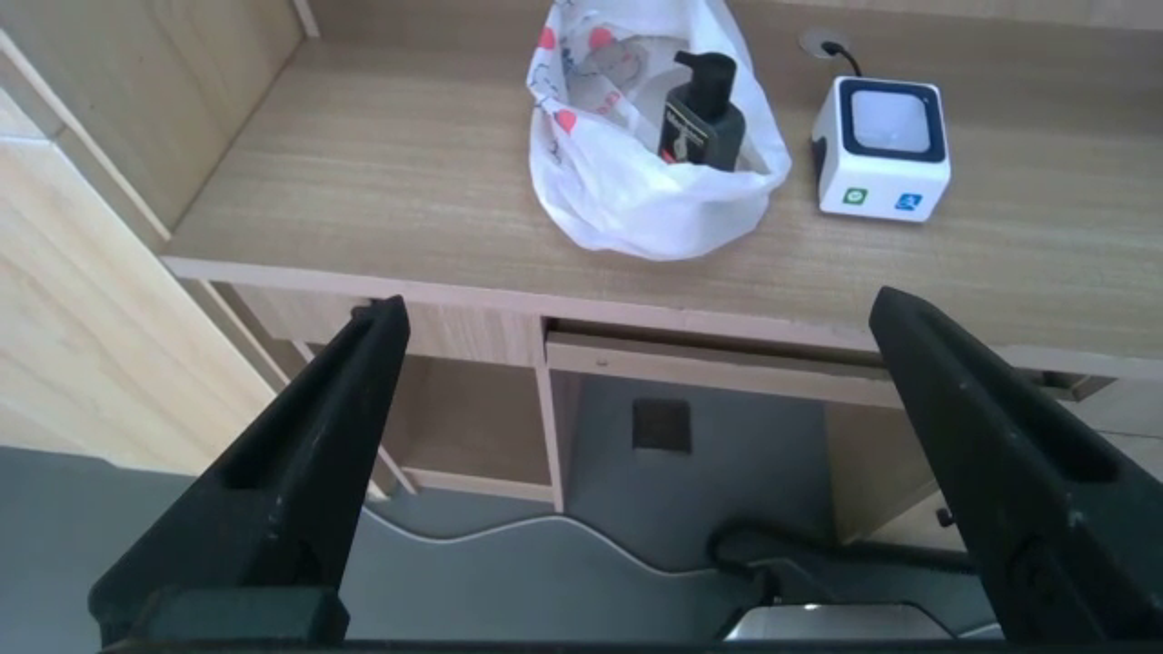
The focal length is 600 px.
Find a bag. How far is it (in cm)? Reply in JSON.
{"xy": [644, 208], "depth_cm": 43.1}
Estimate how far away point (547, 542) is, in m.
1.07
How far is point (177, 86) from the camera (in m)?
0.49
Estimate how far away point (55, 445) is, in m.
1.03
